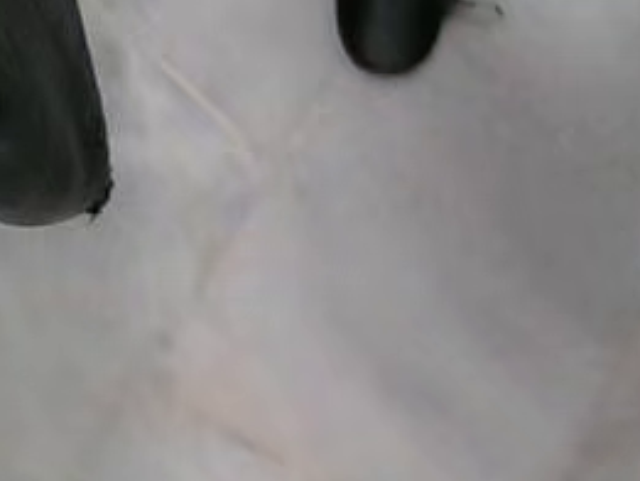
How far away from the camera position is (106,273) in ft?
2.05

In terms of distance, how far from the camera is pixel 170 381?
2.050 ft

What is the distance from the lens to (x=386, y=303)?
61.8 cm

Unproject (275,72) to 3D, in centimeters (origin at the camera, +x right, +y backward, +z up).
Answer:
(-2.6, -61.5, 10.3)

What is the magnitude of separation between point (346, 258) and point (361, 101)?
98 mm

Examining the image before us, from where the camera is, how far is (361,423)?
620mm

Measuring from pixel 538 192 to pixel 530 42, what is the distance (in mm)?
93

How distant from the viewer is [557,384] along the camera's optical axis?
2.020ft

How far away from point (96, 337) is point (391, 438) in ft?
0.64

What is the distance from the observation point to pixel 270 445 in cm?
62.2

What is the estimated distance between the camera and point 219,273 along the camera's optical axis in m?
0.62

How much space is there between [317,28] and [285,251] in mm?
139

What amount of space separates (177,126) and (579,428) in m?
0.32

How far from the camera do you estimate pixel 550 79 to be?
607 millimetres

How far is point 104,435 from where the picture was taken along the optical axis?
62.7cm

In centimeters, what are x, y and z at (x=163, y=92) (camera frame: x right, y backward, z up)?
(-9.6, -61.8, 9.0)

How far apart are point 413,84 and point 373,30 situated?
0.144 ft

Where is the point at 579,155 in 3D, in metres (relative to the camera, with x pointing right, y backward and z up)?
(0.163, -0.608, 0.053)
